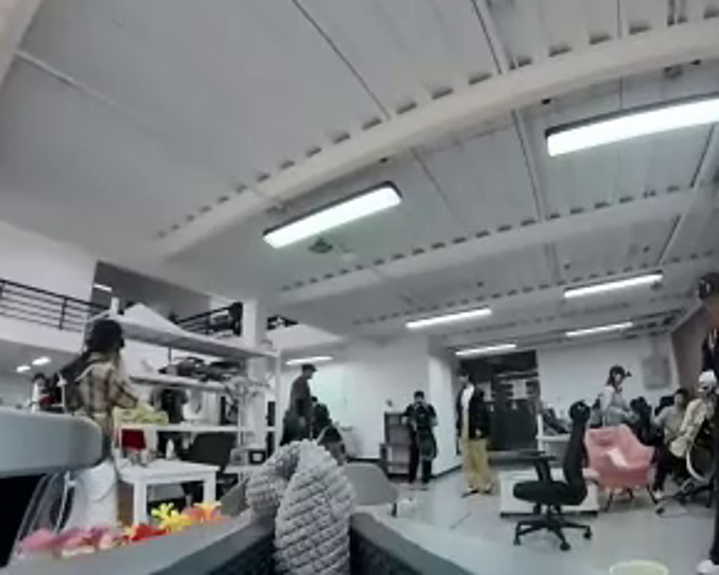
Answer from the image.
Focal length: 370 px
### quick q: point 509,477 farther from cam than point 566,556?
[A] Yes
[B] No
[A] Yes

### Is point 598,87 at less than 14 feet from the camera?
[A] Yes
[B] No
[A] Yes

### Tell me if point 28,167 is beyond 15 feet from the camera.
[A] No
[B] Yes
[A] No

### I need to know which of point 204,192 and point 256,412 is farther from the camera.
[A] point 256,412
[B] point 204,192
[A] point 256,412

